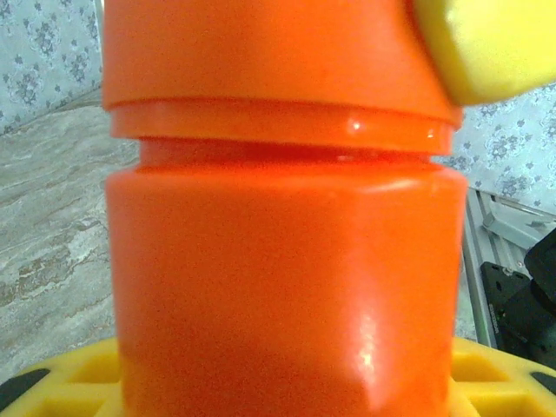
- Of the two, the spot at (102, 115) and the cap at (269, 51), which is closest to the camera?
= cap at (269, 51)
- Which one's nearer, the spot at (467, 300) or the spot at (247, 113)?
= spot at (247, 113)
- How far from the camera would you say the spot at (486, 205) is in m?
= 0.635
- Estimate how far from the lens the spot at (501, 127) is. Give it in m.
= 0.585
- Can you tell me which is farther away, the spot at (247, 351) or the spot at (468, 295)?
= spot at (468, 295)
